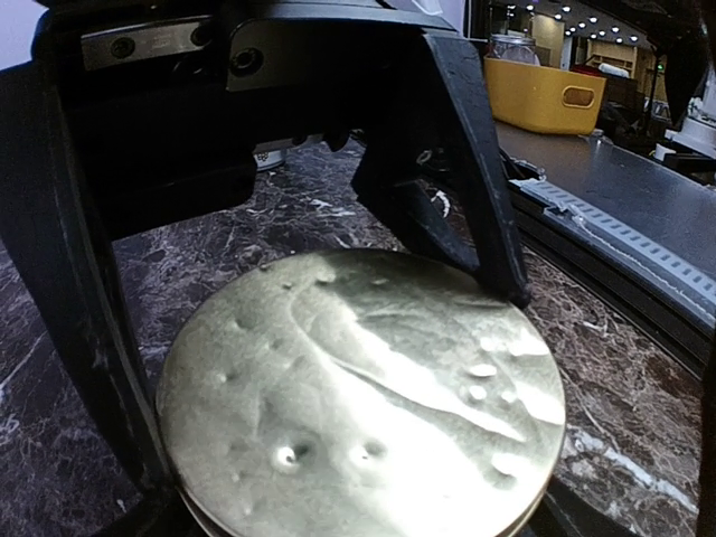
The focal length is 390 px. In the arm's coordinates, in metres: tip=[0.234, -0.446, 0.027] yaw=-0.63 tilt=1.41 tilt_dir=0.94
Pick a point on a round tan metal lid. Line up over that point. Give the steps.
Round tan metal lid: at (349, 394)
Going straight down, the gripper lands at: (358, 473)
Offset right in the picture ≈ -0.004 m
Offset up in the picture ≈ -0.005 m (measured in the arm's xy plane; from this camera angle, the point appears above the landing spot)
Picture right, in the arm's axes = (cos(yaw), sin(yaw)) = (cos(-0.63), sin(-0.63)) = (0.808, -0.589)
Picture up, in the arm's axes = (-sin(yaw), cos(yaw)) = (0.589, 0.808)
Move = offset right × picture right + offset up × picture up = -0.004 × (0.808, -0.589) + (-0.005) × (0.589, 0.808) = (-0.006, -0.002) m
Goal = tip + move = (0.234, -0.446) + (-0.006, -0.002) = (0.228, -0.448) m
Length of the move = √((-0.006)² + (-0.002)²) = 0.006 m
Lined up already (within 0.02 m)? 0.006 < 0.02, so yes
